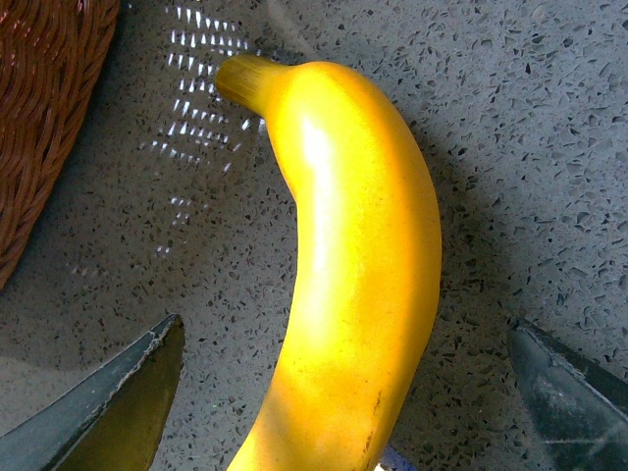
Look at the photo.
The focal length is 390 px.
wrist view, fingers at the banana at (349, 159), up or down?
From the wrist cam's viewpoint, getting the tool on the banana at (349, 159) means going up.
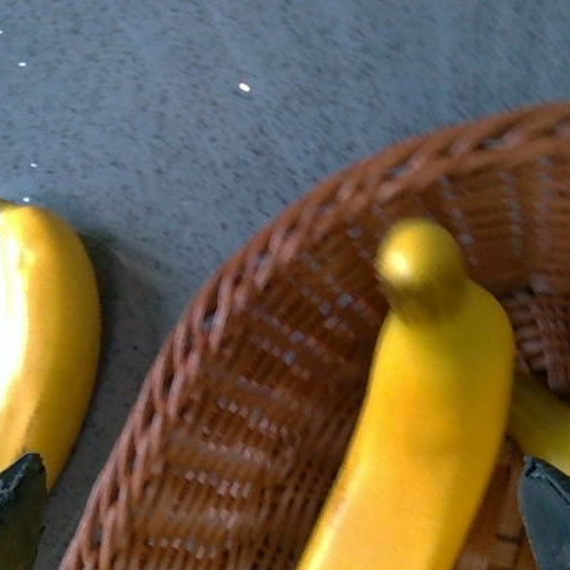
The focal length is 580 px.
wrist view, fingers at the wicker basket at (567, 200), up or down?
From the wrist cam's viewpoint, getting the tool on the wicker basket at (567, 200) means going up.
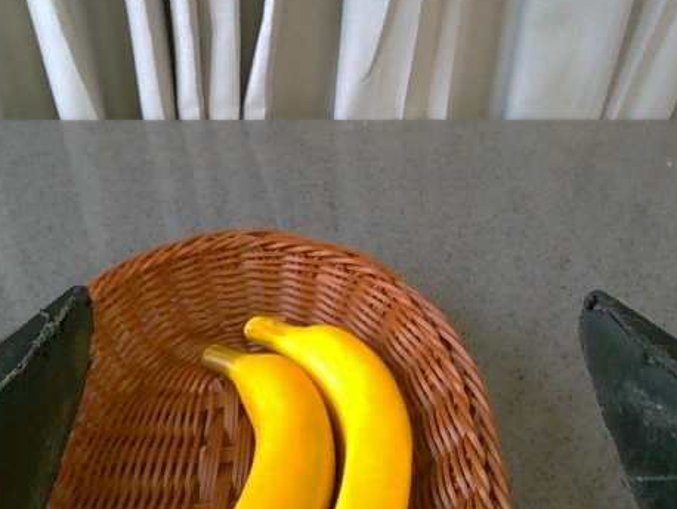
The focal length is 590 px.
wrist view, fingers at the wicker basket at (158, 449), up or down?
From the wrist cam's viewpoint, getting the tool on the wicker basket at (158, 449) means going down.
